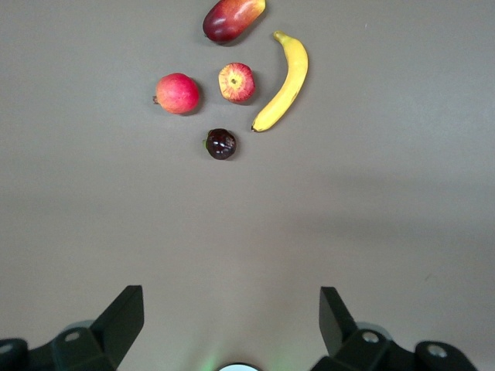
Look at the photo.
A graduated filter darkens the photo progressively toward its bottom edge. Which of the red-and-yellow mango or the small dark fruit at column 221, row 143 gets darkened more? the small dark fruit
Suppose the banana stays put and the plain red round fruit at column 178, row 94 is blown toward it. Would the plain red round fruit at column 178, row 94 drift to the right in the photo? yes
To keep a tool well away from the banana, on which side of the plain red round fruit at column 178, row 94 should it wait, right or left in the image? left
